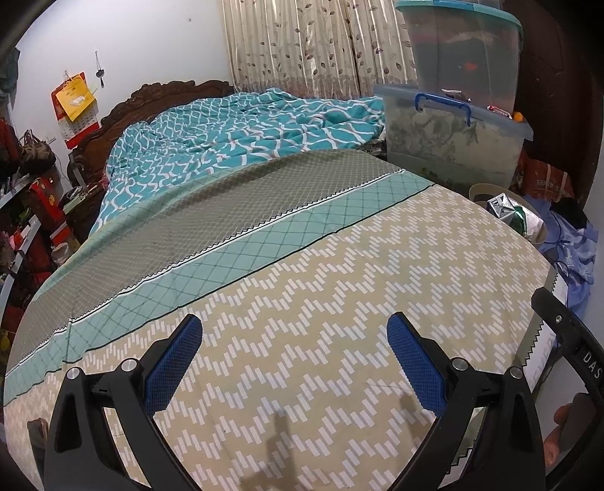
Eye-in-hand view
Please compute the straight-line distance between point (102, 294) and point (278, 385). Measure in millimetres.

327 millimetres.

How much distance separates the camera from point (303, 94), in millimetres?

1431 millimetres.

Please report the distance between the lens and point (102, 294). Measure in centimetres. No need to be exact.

28 centimetres.

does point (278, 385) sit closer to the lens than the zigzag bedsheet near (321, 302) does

Yes.

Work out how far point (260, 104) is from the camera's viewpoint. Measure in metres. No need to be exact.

1.36 metres.

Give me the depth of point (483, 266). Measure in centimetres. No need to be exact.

22 centimetres.

